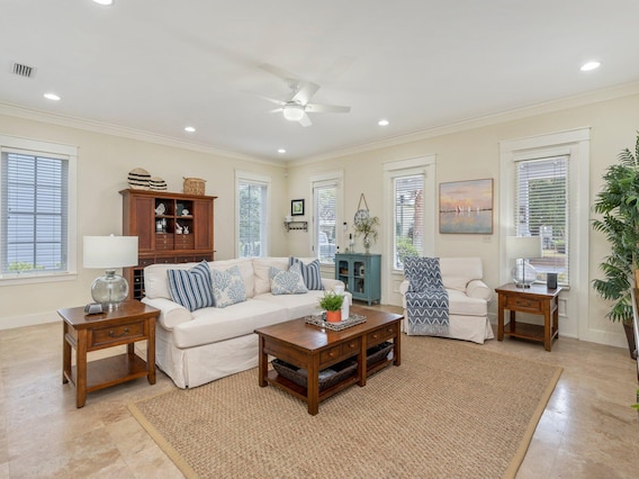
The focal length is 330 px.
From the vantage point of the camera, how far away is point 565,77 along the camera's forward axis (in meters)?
3.28

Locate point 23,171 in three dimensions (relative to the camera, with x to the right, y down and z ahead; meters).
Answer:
(-3.89, -0.90, 4.57)

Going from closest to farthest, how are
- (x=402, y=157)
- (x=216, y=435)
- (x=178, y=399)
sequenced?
(x=216, y=435), (x=178, y=399), (x=402, y=157)

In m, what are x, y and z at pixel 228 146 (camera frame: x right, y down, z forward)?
(-1.65, -1.71, 6.19)

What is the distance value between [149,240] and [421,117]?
14.2ft

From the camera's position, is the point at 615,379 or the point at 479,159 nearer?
the point at 615,379

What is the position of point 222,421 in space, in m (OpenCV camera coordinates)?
(-0.65, 1.23, 2.29)

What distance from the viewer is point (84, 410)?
246 centimetres

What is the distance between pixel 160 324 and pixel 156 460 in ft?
4.20

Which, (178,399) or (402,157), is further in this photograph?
(402,157)

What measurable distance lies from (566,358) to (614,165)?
6.76 feet

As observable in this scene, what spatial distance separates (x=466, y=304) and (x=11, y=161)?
5.98 meters

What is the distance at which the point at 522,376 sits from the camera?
113 inches

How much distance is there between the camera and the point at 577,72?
3.18 meters

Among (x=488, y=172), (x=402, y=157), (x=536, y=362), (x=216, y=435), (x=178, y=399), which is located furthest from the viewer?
(x=402, y=157)

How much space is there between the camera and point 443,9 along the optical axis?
2.34m

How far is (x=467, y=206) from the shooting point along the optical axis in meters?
4.66

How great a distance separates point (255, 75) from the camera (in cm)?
339

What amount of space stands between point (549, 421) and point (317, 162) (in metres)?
5.61

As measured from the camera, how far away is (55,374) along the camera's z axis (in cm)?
306

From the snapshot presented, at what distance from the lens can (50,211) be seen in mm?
4755

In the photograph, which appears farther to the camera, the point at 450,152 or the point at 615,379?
the point at 450,152

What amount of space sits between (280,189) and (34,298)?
444 centimetres
